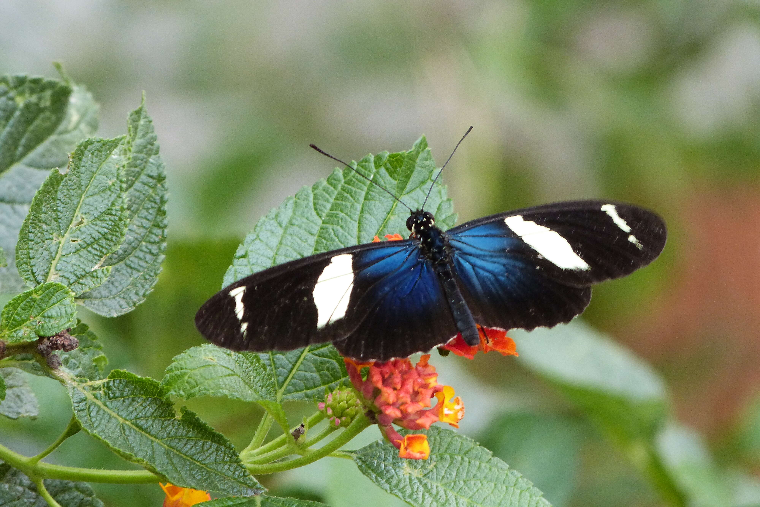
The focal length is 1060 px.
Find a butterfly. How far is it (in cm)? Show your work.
Location: (438, 283)
Edge pixels: (199, 329), (666, 234)
Span in the image = √((666 - 199)² + (329 - 234)²) = 477 px
Actual span ≈ 6.2 cm
Distance = focal length × actual span / span in the image = 1060 × 6.2 / 477 = 13.8 cm
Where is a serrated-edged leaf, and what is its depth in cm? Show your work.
Location: (344, 211)
Edge pixels: (226, 275), (435, 172)
Span in the image = √((435 - 226)² + (275 - 172)²) = 233 px
Actual span ≈ 3.0 cm
Distance = focal length × actual span / span in the image = 1060 × 3.0 / 233 = 13.6 cm
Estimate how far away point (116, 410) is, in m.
0.114
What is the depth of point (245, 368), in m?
0.122
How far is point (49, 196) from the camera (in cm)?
11.8
